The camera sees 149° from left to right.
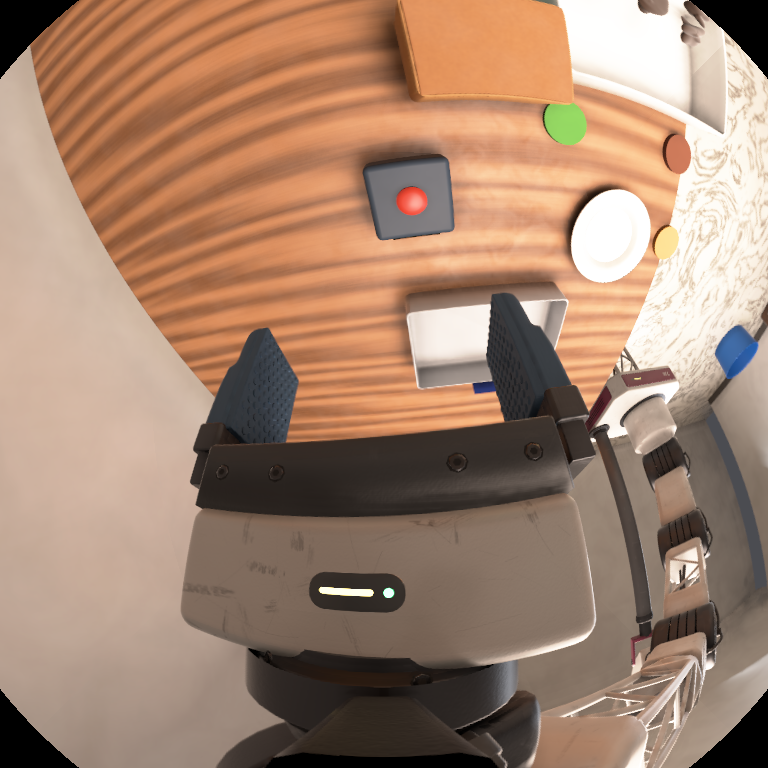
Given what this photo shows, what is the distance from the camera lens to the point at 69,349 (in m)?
0.35

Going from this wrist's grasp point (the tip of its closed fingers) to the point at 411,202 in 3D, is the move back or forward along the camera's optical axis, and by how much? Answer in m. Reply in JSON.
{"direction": "forward", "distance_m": 0.162}

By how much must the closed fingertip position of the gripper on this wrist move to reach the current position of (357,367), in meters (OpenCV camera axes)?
(-0.052, -0.014, 0.456)

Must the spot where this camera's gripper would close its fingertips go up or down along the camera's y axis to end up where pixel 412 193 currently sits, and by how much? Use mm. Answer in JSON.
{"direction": "up", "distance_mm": 195}

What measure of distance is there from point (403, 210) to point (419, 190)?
0.03m

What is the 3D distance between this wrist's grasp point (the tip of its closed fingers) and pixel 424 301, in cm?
32.1

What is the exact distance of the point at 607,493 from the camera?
2326 mm

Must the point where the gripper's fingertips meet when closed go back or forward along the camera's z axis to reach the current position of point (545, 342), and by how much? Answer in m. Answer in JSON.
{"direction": "back", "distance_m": 0.043}

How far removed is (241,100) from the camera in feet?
0.69

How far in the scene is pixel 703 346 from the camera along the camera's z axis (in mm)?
1389

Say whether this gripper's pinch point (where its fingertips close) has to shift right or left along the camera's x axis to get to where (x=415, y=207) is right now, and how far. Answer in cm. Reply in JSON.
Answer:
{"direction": "right", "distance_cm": 3.7}

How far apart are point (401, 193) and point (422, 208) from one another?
3.1 cm

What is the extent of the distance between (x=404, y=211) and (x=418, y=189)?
0.105ft

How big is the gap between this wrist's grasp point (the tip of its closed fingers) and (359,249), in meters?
0.32

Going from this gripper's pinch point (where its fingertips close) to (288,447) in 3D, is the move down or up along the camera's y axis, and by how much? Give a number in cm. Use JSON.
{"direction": "down", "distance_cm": 3.5}

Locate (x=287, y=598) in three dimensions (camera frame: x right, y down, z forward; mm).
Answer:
(-20, 44, 47)

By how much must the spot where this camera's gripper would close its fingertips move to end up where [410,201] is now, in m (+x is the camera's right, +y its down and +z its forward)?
(0.031, -0.188, 0.162)

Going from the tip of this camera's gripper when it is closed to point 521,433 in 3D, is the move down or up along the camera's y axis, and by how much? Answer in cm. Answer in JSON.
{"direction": "down", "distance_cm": 3.1}

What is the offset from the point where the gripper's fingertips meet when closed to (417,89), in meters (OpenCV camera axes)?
(0.031, -0.243, 0.038)

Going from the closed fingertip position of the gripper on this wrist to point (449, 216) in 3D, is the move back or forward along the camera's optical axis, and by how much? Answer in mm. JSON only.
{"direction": "forward", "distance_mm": 181}
